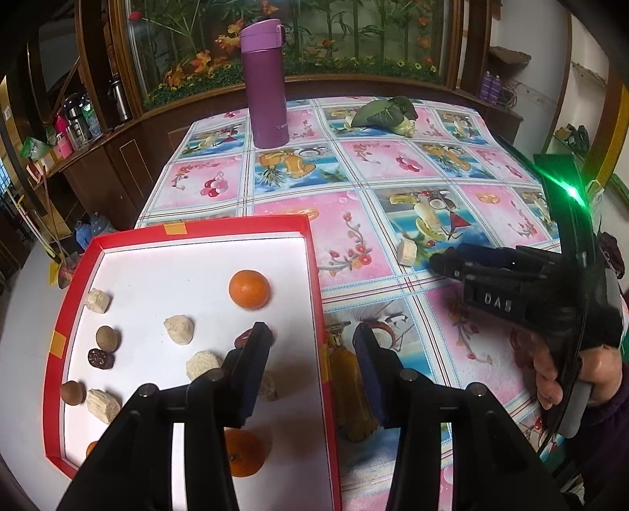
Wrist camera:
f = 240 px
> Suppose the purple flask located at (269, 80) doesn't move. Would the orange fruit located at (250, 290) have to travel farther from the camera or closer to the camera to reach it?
Farther
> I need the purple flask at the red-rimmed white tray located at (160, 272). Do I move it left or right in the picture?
Left
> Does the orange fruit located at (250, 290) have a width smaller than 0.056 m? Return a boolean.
True
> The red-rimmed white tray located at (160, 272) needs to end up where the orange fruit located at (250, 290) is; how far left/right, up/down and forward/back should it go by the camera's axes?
Right 0.105 m, down 0.011 m, back 0.034 m
